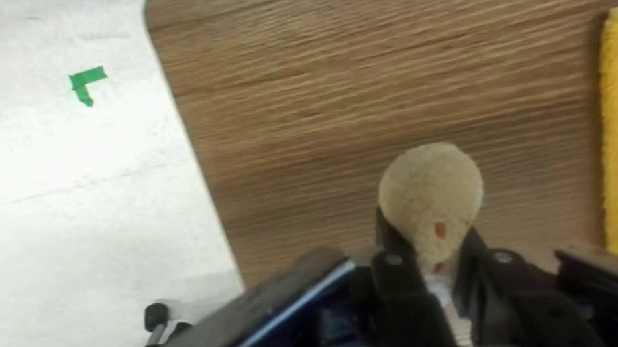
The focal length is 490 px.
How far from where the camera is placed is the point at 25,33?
94.9 centimetres

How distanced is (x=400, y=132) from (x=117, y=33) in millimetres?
817

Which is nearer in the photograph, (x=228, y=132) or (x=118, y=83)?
(x=228, y=132)

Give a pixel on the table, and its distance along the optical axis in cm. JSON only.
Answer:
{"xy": [331, 105], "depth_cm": 26.0}

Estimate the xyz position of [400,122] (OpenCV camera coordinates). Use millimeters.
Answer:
(49, -27, 259)

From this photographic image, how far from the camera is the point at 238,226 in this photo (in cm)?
28.7

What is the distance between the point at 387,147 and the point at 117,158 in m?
0.851

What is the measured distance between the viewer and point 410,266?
0.122m

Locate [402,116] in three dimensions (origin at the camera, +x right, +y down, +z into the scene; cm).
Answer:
(4.9, -3.0, 25.8)

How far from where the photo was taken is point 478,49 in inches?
9.59

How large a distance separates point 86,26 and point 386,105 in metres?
0.844

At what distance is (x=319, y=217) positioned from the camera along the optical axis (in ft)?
0.920

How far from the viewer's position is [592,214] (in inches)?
10.38

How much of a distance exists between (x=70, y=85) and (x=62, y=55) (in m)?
0.056

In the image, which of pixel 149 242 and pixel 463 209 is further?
pixel 149 242

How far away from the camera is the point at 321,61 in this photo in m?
0.253

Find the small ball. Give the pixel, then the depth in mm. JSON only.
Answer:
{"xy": [431, 188], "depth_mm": 152}

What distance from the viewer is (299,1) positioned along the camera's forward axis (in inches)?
9.67

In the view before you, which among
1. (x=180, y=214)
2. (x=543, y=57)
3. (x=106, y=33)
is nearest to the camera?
(x=543, y=57)
